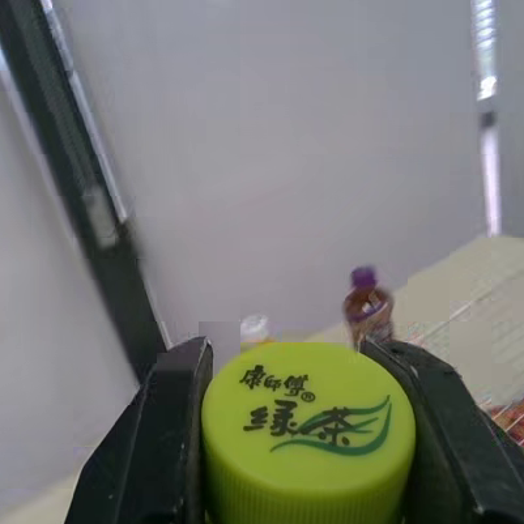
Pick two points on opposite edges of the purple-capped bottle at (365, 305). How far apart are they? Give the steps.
Actual span ≈ 5.8 cm
Opposite edges: (344, 310), (393, 299)
Span in pixels = √((393 − 344)² + (310 − 299)²) = 50 px
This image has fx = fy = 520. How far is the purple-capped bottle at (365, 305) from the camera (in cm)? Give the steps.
Depth = focal length × actual span ÷ span in pixels = 520 × 5.8 ÷ 50 = 60.3 cm
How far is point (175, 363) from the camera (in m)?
0.081
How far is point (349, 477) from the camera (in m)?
0.064
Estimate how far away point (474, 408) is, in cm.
7.0
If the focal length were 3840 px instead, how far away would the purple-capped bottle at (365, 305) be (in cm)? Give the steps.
Depth = focal length × actual span ÷ span in pixels = 3840 × 5.8 ÷ 50 = 445.4 cm
